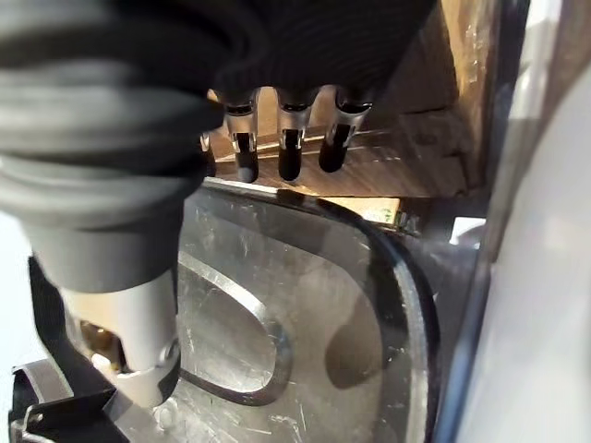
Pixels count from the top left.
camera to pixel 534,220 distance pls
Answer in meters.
0.138
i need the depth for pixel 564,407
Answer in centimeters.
12.6
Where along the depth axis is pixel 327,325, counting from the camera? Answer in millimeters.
141
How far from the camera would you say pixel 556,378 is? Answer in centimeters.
12.9
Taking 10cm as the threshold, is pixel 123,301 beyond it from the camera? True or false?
false
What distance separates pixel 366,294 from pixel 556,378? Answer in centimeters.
9.4
